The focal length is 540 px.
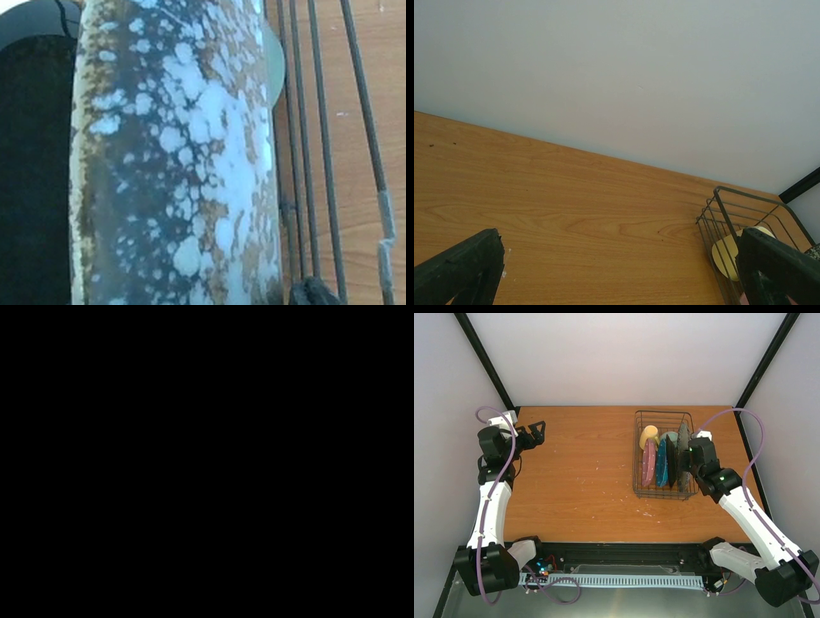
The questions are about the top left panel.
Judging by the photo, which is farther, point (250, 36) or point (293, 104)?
point (293, 104)

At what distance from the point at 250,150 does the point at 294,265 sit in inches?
10.15

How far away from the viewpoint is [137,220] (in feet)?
0.219

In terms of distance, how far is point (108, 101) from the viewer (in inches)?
2.67

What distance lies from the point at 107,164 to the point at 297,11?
37.2 centimetres

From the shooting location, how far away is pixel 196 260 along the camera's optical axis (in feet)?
0.235

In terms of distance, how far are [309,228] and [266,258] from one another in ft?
0.848

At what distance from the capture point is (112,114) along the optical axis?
0.068 metres

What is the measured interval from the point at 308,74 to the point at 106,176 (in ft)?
1.108

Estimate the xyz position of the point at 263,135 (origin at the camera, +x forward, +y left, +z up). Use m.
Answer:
(0.092, -0.010, 0.003)

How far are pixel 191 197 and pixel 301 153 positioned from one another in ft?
0.973

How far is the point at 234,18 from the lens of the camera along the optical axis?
3.56 inches

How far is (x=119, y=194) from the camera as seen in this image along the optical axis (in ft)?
0.217

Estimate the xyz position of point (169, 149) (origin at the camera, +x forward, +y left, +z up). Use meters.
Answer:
(0.071, 0.004, 0.001)

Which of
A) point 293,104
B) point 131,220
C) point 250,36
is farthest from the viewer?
point 293,104

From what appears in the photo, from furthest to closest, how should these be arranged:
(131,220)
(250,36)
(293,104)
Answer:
(293,104), (250,36), (131,220)

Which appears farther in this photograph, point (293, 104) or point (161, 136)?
point (293, 104)

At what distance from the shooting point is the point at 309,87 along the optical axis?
1.254 feet

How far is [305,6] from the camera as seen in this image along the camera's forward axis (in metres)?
0.413

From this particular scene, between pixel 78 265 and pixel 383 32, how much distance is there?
0.377 m

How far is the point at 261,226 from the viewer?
0.283 ft

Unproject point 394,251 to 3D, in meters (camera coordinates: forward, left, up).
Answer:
(0.331, -0.115, -0.059)
